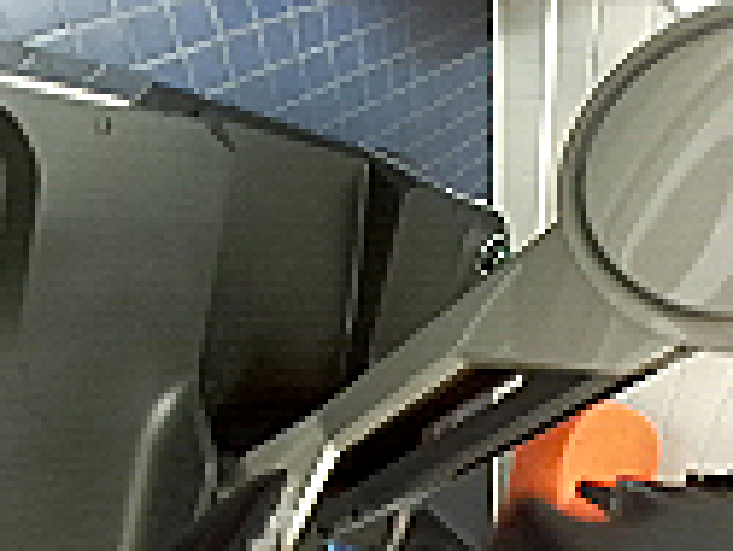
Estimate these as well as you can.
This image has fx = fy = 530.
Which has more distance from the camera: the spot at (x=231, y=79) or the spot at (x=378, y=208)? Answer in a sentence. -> As for the spot at (x=378, y=208) and the spot at (x=231, y=79), the farther away is the spot at (x=231, y=79).
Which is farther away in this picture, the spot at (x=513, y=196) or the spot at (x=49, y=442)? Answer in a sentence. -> Comparing the spot at (x=513, y=196) with the spot at (x=49, y=442), the object at greater depth is the spot at (x=513, y=196).
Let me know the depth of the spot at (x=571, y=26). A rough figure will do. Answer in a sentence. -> The camera is separated from the spot at (x=571, y=26) by 87 cm.
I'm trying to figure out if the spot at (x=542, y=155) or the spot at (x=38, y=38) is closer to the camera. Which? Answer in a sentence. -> Between the spot at (x=38, y=38) and the spot at (x=542, y=155), the nearer to the camera turns out to be the spot at (x=38, y=38).
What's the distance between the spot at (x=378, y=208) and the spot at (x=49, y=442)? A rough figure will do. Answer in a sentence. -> The vector from the spot at (x=378, y=208) to the spot at (x=49, y=442) has a length of 35 cm.
